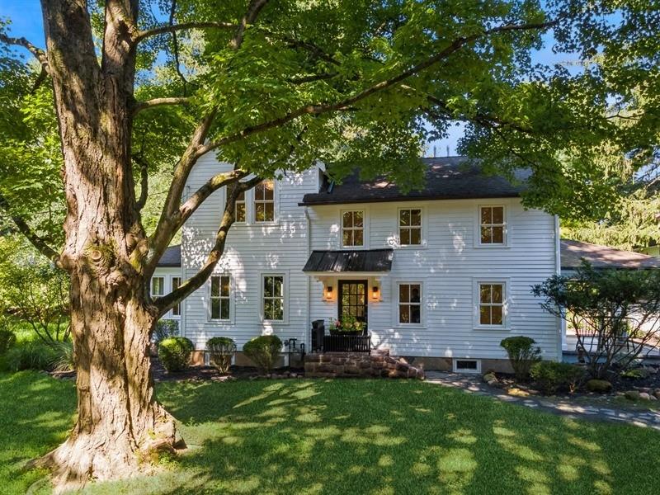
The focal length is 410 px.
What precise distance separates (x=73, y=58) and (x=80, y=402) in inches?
178

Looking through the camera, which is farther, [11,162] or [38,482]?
[11,162]

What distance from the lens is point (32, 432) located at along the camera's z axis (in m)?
7.01

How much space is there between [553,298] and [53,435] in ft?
38.0

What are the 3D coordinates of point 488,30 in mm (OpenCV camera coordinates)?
(2442, -3342, 6348)

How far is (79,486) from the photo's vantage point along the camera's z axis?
4.92 m

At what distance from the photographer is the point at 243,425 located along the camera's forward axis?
732 centimetres

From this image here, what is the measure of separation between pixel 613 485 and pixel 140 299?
6579 mm

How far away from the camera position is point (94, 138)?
18.2 feet

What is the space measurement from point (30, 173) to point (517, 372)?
1295cm

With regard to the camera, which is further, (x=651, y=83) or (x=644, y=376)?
(x=644, y=376)

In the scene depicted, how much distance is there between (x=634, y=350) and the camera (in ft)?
35.3

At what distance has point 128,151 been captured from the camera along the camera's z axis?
598 cm

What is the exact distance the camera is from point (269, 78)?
5266 mm

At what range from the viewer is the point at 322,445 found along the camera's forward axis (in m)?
6.30

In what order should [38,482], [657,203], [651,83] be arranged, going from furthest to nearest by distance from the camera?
[657,203] > [651,83] > [38,482]

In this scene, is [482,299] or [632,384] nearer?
[632,384]

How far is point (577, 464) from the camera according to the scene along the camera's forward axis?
5.68 m

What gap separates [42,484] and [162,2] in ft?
33.2

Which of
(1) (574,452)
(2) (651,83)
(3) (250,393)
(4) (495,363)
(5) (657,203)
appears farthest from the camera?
(5) (657,203)

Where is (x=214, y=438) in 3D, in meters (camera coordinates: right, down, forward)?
(-1.86, 3.06, 6.62)

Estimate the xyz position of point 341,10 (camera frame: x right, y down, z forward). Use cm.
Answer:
(27, -527, 917)

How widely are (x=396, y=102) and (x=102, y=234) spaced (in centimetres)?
443
